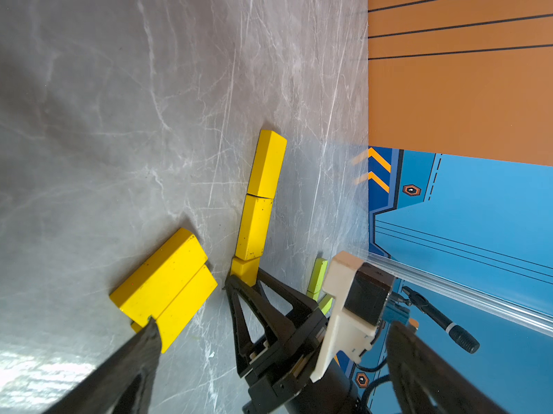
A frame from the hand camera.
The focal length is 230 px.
Question: What's the planar correction from the current tool axis to the yellow block located at 270,151?
Answer: Left by 0.005 metres and up by 0.029 metres.

Question: I need to center on the small block located at 254,227. Shift left or right?
Answer: Left.

Question: How far in front of the tool tip does the small block located at 254,227 sit along the approach axis, ignoring sideways offset?
Answer: Roughly 0.133 metres.

